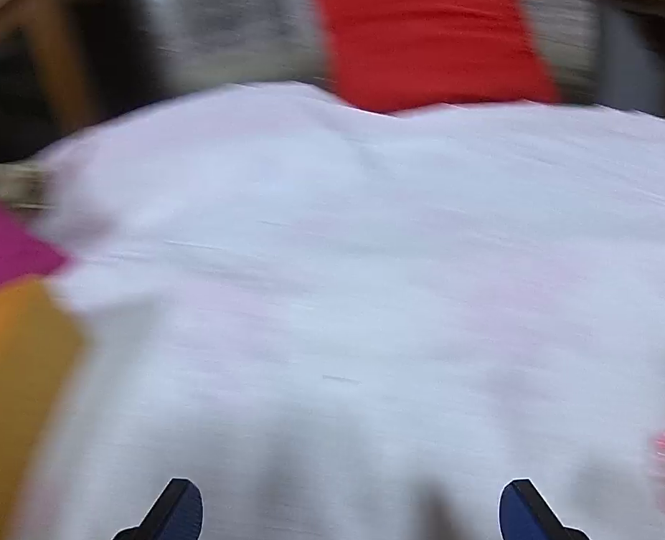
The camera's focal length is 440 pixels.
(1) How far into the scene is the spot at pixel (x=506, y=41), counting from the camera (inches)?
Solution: 27.7 inches
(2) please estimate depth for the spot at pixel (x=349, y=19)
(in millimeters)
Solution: 758 millimeters
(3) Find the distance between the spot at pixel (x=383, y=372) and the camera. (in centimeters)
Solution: 21.1 centimeters
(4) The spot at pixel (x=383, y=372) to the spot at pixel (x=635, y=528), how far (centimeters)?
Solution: 13.8 centimeters
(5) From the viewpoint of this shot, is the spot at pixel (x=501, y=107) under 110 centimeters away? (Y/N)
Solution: Y
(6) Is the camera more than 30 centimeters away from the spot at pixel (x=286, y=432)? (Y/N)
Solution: N
